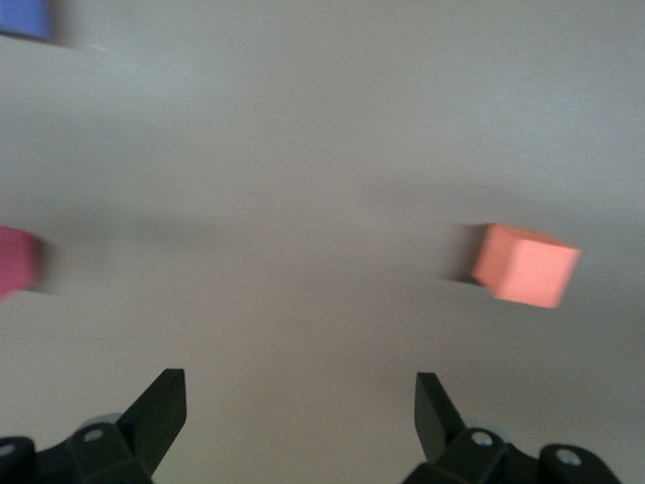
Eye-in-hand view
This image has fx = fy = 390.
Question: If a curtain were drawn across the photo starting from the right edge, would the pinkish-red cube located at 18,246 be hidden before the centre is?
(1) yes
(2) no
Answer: (2) no

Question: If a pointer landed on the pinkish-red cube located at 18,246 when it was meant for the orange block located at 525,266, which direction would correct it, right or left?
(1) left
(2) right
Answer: (2) right

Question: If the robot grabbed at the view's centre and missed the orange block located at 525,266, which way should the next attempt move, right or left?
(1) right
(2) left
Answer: (1) right

